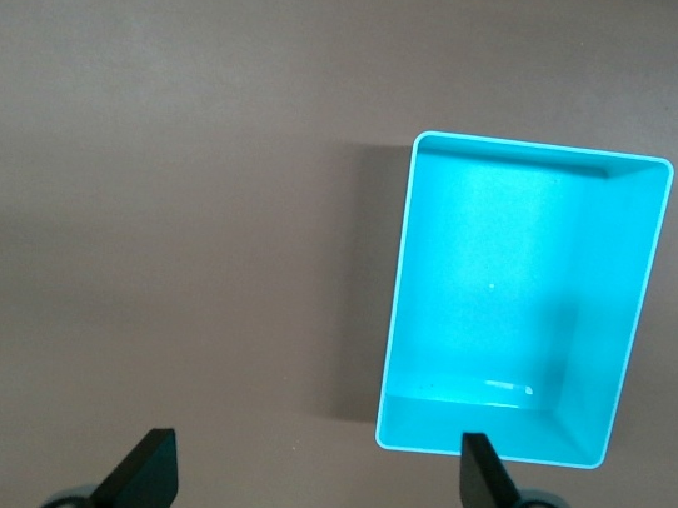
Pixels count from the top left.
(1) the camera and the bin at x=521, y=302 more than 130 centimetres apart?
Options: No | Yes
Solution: No
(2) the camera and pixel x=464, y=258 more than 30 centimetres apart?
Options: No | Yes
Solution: Yes
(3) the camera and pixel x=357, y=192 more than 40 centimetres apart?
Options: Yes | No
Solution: Yes
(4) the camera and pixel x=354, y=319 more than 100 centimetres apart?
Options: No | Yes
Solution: No
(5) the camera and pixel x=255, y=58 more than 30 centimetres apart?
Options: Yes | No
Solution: Yes
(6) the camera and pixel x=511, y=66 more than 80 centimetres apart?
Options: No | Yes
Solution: No
